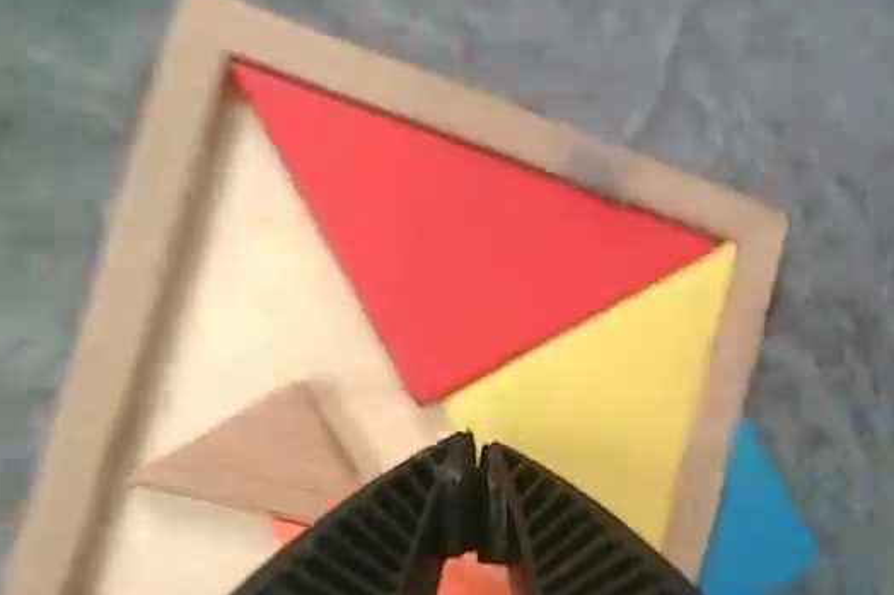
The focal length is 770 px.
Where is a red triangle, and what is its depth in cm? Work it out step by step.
Pixel: (475, 254)
Opposite edges: (394, 362), (476, 149)
Apparent span = sqrt((476 - 394)**2 + (362 - 149)**2) = 228 px
True span ~ 4.3 cm
Depth = focal length * true span / apparent span = 770 * 4.3 / 228 = 14.5 cm
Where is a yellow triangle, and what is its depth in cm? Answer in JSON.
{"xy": [599, 403], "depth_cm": 14.9}
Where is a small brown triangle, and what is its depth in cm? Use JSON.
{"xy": [273, 459], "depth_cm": 14.2}
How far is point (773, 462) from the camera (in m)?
0.165
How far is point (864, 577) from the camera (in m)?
0.167
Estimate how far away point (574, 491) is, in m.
0.112
